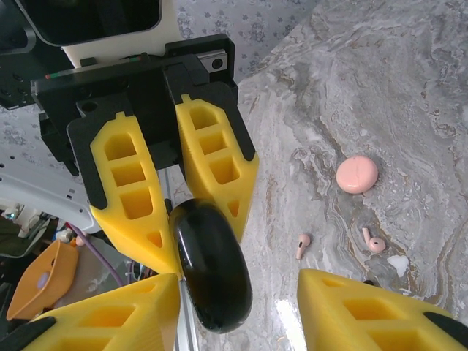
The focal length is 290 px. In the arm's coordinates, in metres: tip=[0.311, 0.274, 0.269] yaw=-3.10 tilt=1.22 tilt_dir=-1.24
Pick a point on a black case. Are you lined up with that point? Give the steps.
Black case: pixel (209, 265)
Spot straight below the gripper: (238, 283)
Error right in the image ≈ 0.000 m
Error up in the image ≈ 0.002 m
Image right, in the arm's axes = (cos(yaw), sin(yaw)) = (cos(-3.10), sin(-3.10)) = (-0.999, -0.042)
Image up, in the arm's axes = (-sin(yaw), cos(yaw)) = (0.042, -0.999)
Move = error right × image right + error up × image up = 0.000 × (-0.999, -0.042) + 0.002 × (0.042, -0.999) = (0.000, -0.002) m
Goal = tip + move = (0.311, 0.274) + (0.000, -0.002) = (0.311, 0.272) m
Distance to move = √(0.000² + (-0.002)²) = 0.002 m
Lined up (within 0.02 m)? 0.002 < 0.02, so yes
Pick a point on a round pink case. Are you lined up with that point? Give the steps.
Round pink case: pixel (357, 174)
Spot straight below the gripper: (238, 283)
Error right in the image ≈ 0.010 m
Error up in the image ≈ 0.186 m
Image right, in the arm's axes = (cos(yaw), sin(yaw)) = (cos(-3.10), sin(-3.10)) = (-0.999, -0.042)
Image up, in the arm's axes = (-sin(yaw), cos(yaw)) = (0.042, -0.999)
Move = error right × image right + error up × image up = 0.010 × (-0.999, -0.042) + 0.186 × (0.042, -0.999) = (-0.002, -0.186) m
Goal = tip + move = (0.311, 0.274) + (-0.002, -0.186) = (0.309, 0.088) m
Distance to move = √((-0.002)² + (-0.186)²) = 0.186 m
Lined up (within 0.02 m)? 0.186 ≥ 0.02, so no
